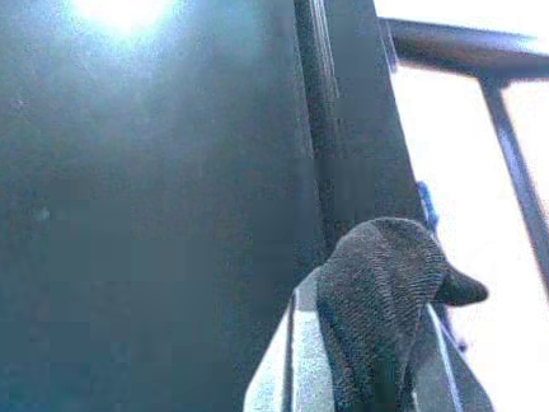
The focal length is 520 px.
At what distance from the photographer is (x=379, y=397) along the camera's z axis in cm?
7.6

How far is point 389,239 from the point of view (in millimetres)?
91

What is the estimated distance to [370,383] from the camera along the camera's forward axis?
0.077 m

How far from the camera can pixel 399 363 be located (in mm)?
76

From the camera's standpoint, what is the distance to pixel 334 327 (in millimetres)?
82

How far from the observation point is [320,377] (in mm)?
75

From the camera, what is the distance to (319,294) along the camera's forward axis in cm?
8.6

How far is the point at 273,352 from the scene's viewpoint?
0.081m

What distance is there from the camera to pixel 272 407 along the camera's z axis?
0.235 ft

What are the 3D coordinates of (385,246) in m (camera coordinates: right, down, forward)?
(0.020, 0.007, 0.089)
